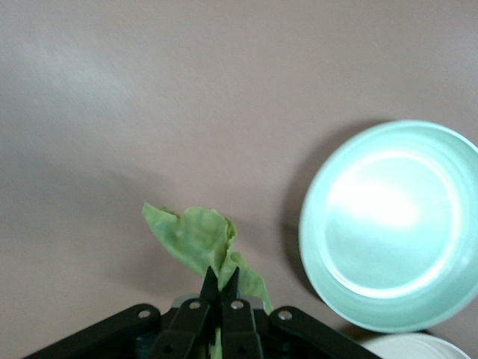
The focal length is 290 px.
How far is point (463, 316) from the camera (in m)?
0.308
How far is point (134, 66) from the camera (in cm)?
25.4
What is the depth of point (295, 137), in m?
0.274
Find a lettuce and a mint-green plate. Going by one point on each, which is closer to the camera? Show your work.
Lettuce: pixel (202, 244), depth: about 15.1 cm
Mint-green plate: pixel (392, 224), depth: about 28.4 cm
Depths: 15.1 < 28.4
Answer: lettuce
